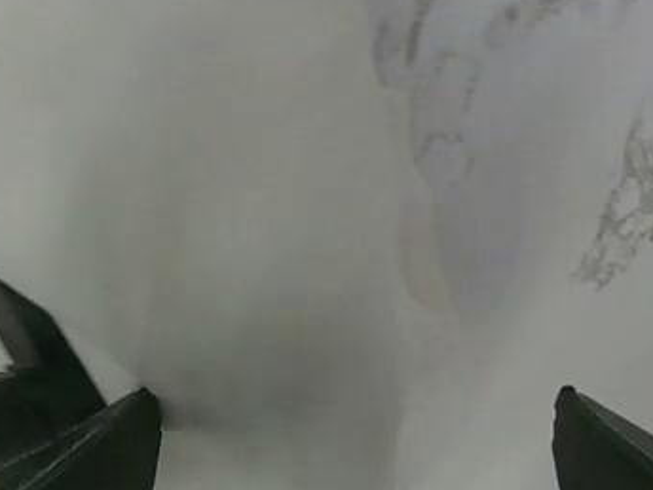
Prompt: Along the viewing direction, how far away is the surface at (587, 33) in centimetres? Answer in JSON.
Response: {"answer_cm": 20}

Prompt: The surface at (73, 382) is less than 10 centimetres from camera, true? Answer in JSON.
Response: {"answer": false}

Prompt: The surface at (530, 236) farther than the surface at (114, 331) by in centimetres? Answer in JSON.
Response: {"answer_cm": 3}

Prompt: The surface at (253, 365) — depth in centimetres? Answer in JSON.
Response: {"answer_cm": 19}

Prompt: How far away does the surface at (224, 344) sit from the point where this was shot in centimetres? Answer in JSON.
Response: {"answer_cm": 19}

